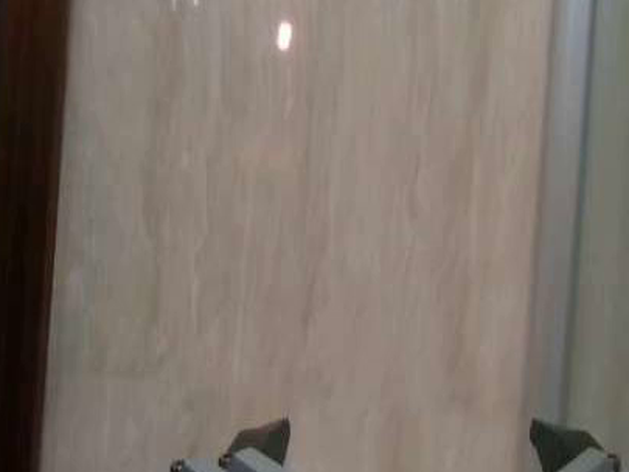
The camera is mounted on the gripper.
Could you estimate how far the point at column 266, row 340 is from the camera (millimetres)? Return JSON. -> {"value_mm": 551}
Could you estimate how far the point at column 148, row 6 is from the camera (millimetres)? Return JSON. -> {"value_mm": 564}
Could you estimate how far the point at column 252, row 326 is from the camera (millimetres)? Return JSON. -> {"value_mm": 551}
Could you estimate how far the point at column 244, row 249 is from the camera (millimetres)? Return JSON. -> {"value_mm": 555}
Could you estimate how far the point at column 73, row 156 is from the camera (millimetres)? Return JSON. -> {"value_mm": 547}
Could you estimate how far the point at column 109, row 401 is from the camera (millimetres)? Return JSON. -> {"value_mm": 540}
